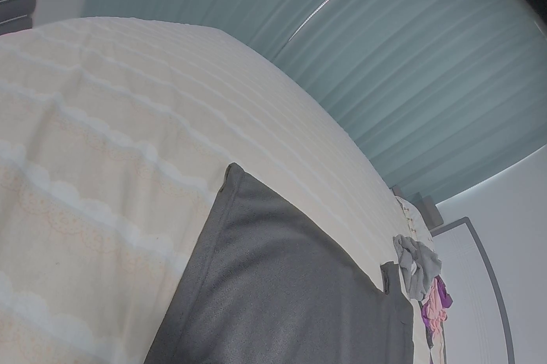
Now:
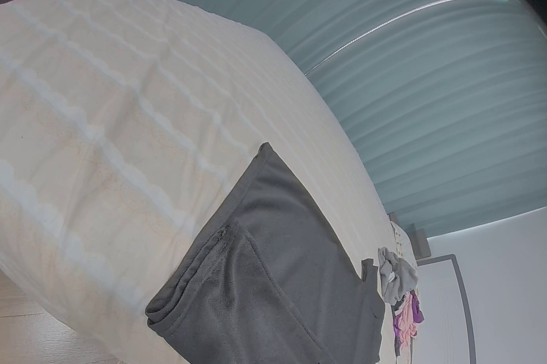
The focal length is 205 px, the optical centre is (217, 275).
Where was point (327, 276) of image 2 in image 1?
[345, 317]
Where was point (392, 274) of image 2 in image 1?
[413, 264]
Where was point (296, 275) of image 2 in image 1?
[303, 345]
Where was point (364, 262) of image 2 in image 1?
[383, 267]
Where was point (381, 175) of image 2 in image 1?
[376, 148]
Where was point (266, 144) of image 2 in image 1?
[233, 166]
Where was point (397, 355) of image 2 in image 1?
[430, 346]
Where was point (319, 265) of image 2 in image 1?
[334, 310]
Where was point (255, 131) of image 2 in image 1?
[215, 149]
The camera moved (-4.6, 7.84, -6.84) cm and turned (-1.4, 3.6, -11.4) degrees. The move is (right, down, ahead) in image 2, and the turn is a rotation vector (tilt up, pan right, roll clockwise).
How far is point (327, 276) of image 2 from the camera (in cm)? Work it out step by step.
In image 1: (345, 317)
Lens distortion: too large to triangulate
Depth by eye ≈ 31.9 cm
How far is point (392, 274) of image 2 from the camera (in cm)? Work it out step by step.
In image 1: (413, 264)
Lens distortion: too large to triangulate
Depth by eye ≈ 59.2 cm
